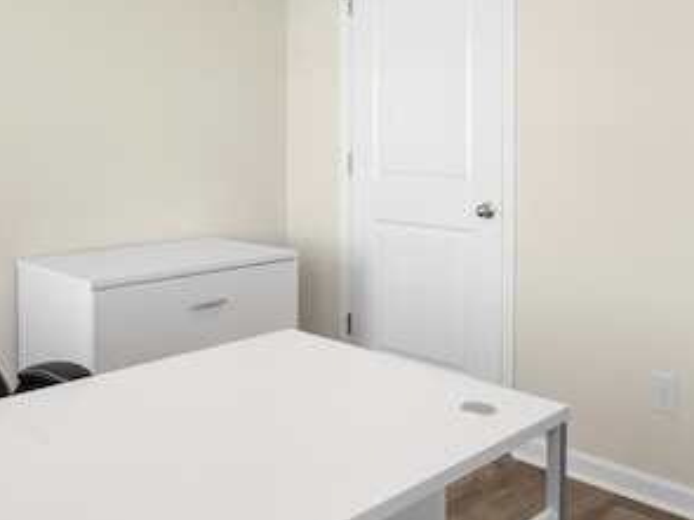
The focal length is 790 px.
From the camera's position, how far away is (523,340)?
301 cm

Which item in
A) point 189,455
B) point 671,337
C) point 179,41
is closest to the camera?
point 189,455

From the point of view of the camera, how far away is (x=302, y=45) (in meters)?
3.66

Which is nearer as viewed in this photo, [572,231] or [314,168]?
[572,231]

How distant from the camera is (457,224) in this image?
3173mm

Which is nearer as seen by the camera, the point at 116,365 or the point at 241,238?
the point at 116,365

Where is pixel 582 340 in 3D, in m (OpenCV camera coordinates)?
(0.82, 0.26, 2.84)

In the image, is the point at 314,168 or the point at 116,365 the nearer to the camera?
the point at 116,365

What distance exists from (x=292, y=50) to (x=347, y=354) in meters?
2.27

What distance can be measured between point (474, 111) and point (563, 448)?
1811mm

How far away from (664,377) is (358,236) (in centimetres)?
141

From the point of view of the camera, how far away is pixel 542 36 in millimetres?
2779

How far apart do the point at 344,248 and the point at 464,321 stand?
2.29ft

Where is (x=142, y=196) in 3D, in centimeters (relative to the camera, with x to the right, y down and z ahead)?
(-84, -27, 324)

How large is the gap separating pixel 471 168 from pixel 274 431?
1.94 metres

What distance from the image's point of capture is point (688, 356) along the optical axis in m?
2.59

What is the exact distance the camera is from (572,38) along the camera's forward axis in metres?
2.70

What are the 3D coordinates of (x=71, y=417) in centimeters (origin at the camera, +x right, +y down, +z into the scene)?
(-47, 26, 141)

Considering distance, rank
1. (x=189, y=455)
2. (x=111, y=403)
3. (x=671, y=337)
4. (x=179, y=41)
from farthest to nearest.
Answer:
(x=179, y=41)
(x=671, y=337)
(x=111, y=403)
(x=189, y=455)

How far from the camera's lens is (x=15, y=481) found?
116cm

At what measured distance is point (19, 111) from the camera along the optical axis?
2.81 m

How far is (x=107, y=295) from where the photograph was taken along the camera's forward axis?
2557mm

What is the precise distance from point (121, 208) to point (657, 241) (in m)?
2.00
